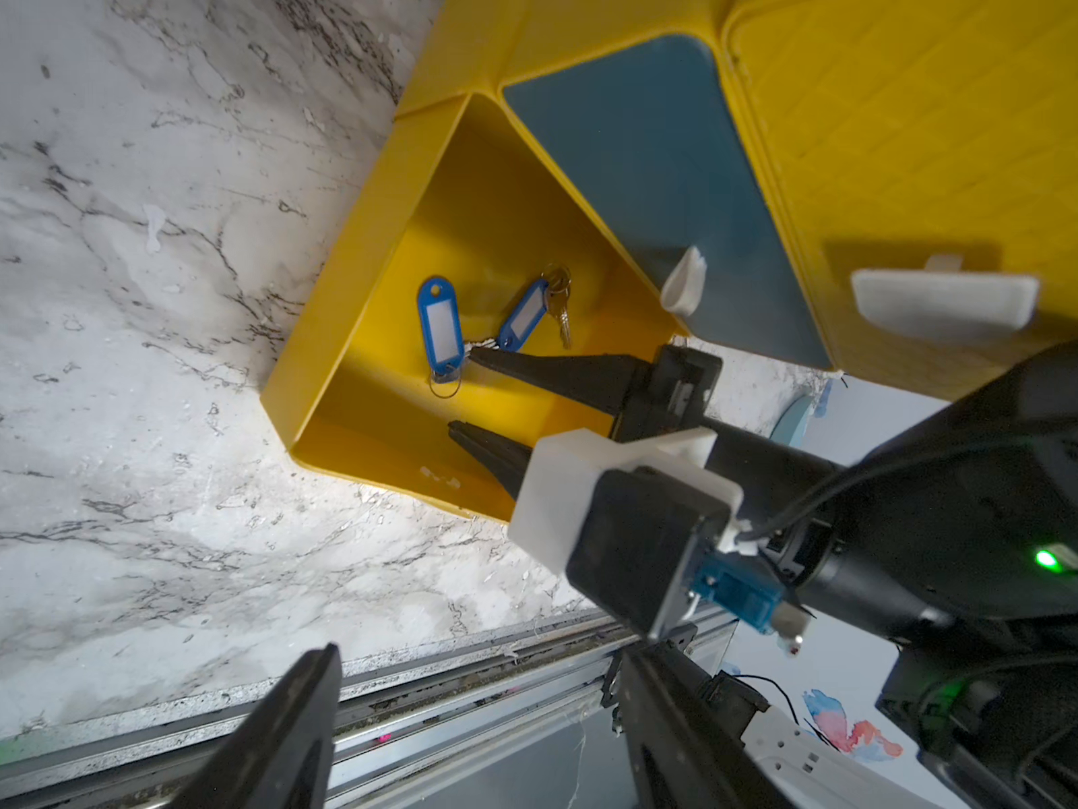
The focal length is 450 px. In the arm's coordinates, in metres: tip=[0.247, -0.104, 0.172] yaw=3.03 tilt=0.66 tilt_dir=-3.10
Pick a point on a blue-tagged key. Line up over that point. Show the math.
Blue-tagged key: at (438, 305)
Spot straight below the gripper: (269, 420)
Error right in the image ≈ 0.088 m
Error up in the image ≈ 0.044 m
Image right, in the arm's axes = (cos(yaw), sin(yaw)) = (cos(3.03), sin(3.03)) = (-0.994, 0.111)
Image up, in the arm's axes = (-sin(yaw), cos(yaw)) = (-0.111, -0.994)
Move = error right · image right + error up · image up = 0.088 · (-0.994, 0.111) + 0.044 · (-0.111, -0.994) = (-0.092, -0.034) m
Goal = tip + move = (0.247, -0.104) + (-0.092, -0.034) = (0.155, -0.138) m
Distance to move = √((-0.092)² + (-0.034)²) = 0.098 m
Lined up before the move (within 0.02 m)? 0.098 ≥ 0.02, so no
